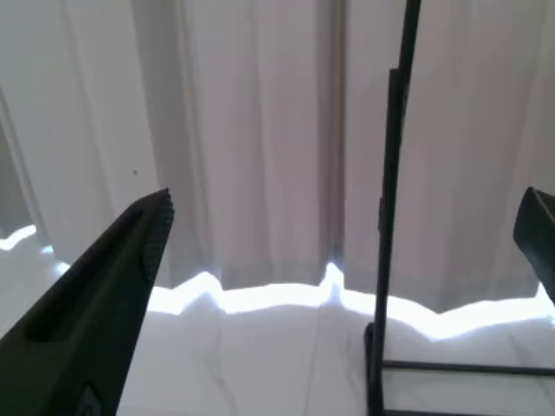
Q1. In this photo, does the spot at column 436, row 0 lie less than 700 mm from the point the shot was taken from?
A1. No.

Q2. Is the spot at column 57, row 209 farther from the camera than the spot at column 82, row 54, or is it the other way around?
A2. The spot at column 57, row 209.

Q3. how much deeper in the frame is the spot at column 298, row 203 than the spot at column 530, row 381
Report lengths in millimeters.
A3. 239 mm.

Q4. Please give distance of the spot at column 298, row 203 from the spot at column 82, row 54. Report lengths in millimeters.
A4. 654 mm.

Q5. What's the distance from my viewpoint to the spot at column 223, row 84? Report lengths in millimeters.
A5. 1130 mm.

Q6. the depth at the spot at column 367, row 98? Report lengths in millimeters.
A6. 1093 mm.

